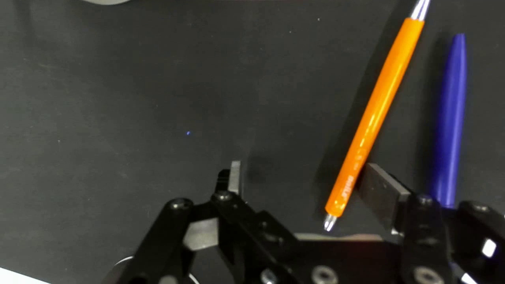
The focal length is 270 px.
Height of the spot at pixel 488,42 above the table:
0 mm
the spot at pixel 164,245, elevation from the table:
87 mm
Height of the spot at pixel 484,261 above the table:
60 mm
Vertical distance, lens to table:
157 mm
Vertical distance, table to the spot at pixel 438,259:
87 mm
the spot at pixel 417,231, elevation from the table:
73 mm
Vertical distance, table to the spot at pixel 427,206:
55 mm
